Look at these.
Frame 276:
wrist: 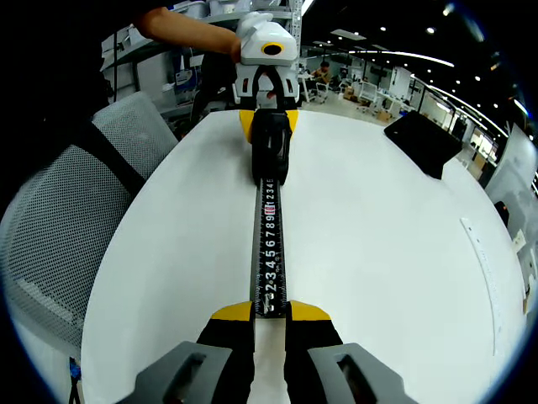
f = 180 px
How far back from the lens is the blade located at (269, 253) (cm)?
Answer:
15 centimetres
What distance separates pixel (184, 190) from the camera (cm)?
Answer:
21 centimetres
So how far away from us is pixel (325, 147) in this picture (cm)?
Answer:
31 centimetres
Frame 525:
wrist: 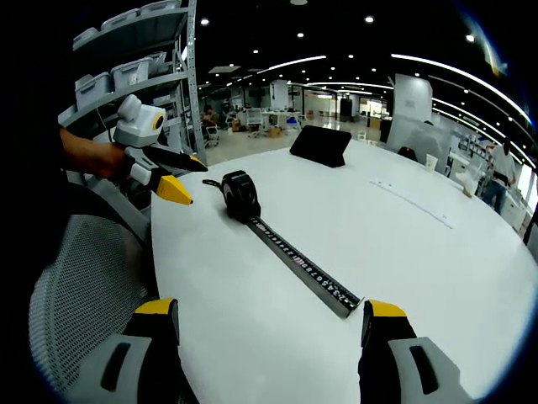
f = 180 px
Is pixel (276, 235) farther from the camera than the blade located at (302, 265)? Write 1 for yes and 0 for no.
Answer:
1
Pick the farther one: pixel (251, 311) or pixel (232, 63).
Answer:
pixel (232, 63)
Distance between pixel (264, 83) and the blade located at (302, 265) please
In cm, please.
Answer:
645 centimetres
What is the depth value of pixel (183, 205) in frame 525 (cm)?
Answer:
39 centimetres
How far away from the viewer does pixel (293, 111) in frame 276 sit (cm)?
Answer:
23 centimetres
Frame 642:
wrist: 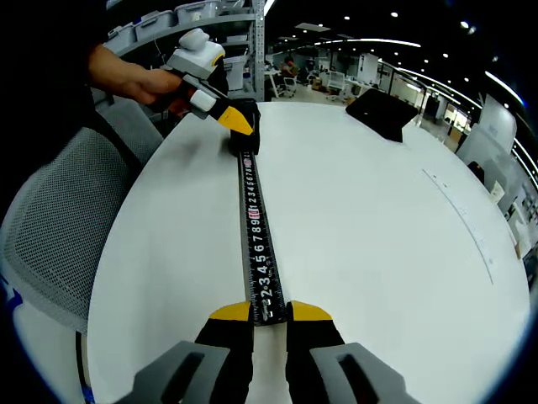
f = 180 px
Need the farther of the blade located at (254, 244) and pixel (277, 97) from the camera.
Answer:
pixel (277, 97)
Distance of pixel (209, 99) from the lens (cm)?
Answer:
18 centimetres
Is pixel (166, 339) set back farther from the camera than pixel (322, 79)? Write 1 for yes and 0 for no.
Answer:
0
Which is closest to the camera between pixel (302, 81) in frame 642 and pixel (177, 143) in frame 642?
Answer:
pixel (177, 143) in frame 642
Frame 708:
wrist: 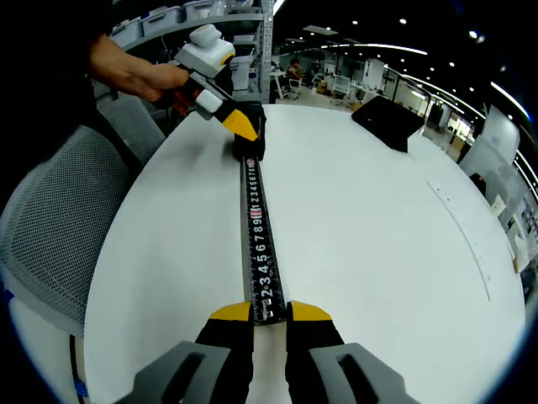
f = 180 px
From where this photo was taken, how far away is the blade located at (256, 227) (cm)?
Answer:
16 centimetres
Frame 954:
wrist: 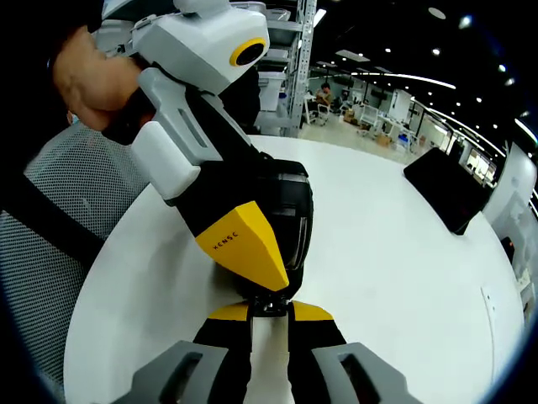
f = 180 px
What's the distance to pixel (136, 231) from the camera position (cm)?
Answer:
16 centimetres
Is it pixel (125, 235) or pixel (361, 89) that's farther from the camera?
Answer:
pixel (361, 89)
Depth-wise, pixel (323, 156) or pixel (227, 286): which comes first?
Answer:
pixel (227, 286)
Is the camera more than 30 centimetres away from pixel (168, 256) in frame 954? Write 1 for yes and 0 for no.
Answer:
0
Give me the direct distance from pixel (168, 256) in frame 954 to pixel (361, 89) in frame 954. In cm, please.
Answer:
630 centimetres
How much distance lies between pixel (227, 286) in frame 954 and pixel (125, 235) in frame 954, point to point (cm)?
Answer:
14 centimetres
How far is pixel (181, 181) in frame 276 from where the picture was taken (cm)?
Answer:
23 centimetres
